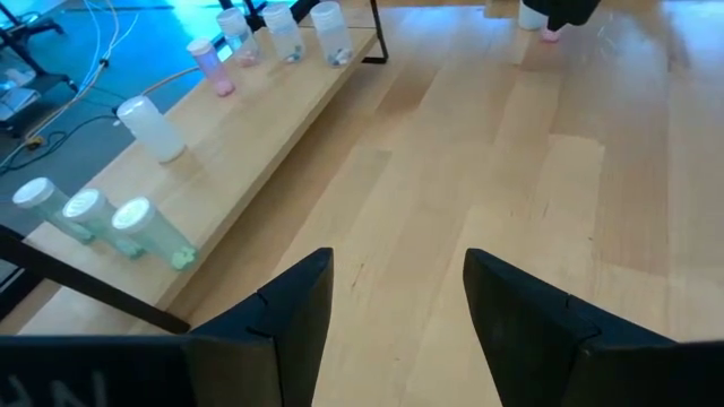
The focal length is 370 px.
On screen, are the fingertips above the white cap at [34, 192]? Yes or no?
no

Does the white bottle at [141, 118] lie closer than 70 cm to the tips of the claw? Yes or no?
yes

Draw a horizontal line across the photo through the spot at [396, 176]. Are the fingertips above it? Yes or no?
no

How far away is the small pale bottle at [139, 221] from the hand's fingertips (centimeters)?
20.6 cm

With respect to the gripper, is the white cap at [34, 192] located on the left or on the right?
left

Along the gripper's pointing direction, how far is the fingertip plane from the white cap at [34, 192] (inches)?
7.0 in

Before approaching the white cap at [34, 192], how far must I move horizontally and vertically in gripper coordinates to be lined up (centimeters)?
left: 27.5 cm, down: 3.3 cm

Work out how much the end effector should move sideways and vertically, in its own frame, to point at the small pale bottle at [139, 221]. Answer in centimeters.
left: 16.0 cm, down: 3.5 cm

